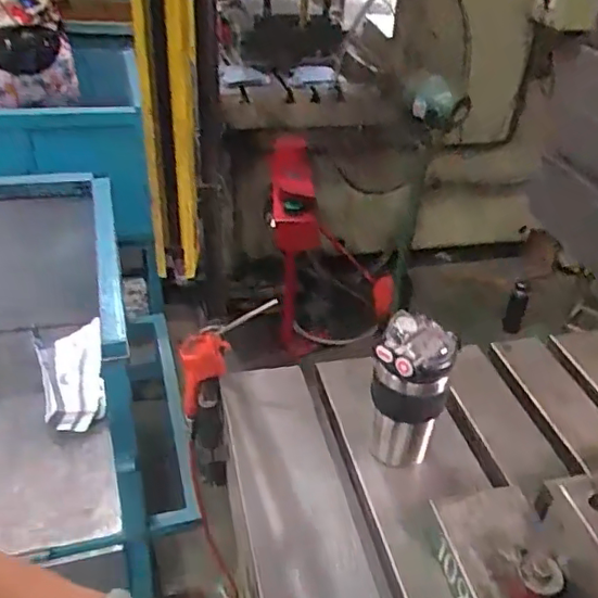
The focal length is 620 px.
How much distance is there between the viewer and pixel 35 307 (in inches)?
53.32

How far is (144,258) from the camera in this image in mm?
2107

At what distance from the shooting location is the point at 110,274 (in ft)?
3.283

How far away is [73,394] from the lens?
118.6 centimetres

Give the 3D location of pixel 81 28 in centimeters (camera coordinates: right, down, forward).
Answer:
(-77.8, -96.9, 222.3)

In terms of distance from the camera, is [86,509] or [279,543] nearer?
[279,543]

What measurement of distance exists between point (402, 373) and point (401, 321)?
0.192 feet

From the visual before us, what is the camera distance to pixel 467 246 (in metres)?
2.498

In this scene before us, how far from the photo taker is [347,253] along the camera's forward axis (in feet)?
7.373

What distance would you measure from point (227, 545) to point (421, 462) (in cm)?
48.0

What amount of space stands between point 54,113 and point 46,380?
2.137ft

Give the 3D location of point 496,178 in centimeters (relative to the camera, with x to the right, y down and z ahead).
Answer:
(67.9, -41.4, 213.1)

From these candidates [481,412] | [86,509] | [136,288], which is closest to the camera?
[481,412]

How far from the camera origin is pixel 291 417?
0.779 metres

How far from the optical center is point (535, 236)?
2.411m

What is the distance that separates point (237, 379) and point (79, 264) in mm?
617

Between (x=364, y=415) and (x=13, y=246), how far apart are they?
0.865 m

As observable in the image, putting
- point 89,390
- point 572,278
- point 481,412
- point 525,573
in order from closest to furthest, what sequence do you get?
point 525,573 < point 481,412 < point 89,390 < point 572,278

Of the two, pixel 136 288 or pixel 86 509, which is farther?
pixel 136 288

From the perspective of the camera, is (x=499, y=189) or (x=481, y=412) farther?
(x=499, y=189)

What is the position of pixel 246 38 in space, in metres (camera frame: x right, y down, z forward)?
(-0.177, -0.886, 2.110)

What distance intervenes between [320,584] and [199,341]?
0.339 m

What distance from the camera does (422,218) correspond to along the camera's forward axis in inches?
90.56
